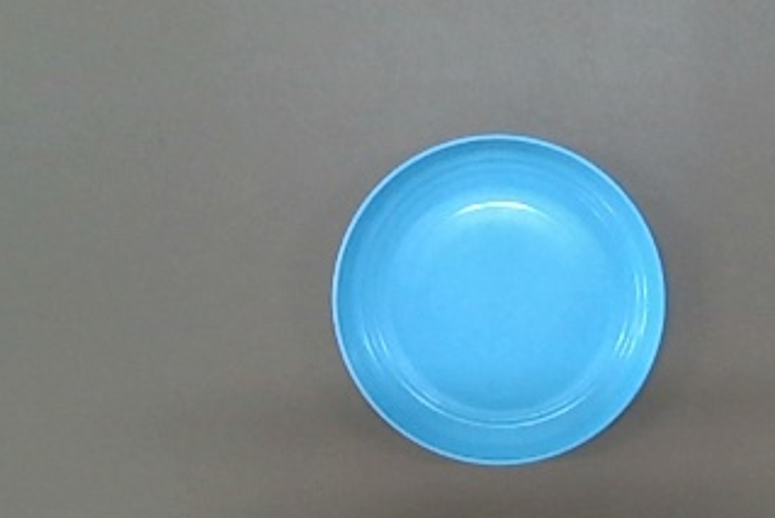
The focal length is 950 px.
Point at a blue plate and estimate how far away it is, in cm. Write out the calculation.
Position in the image: (499, 276)
Edge pixels: (334, 300), (664, 300)
Apparent size = 664 - 334 = 330 px
True size ≈ 19.6 cm
Distance from the camera = focal length · true size / apparent size = 950 · 19.6 / 330 = 56.4 cm
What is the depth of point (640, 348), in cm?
56.6
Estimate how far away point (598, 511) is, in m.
0.601
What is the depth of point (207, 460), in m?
0.599
